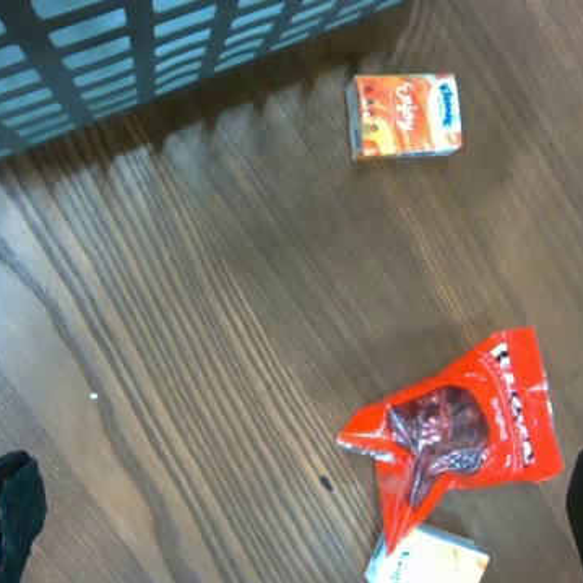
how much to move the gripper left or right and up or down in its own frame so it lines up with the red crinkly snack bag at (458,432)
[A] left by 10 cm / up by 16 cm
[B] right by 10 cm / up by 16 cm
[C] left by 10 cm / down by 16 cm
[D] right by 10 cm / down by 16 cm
[D] right by 10 cm / down by 16 cm
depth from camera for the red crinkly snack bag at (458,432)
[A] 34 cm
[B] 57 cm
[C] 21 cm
[A] 34 cm
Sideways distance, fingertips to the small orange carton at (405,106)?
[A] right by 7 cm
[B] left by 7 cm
[A] right by 7 cm
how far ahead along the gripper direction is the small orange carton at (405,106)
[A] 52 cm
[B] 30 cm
[B] 30 cm
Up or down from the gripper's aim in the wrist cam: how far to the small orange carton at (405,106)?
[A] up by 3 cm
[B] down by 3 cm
[A] up by 3 cm
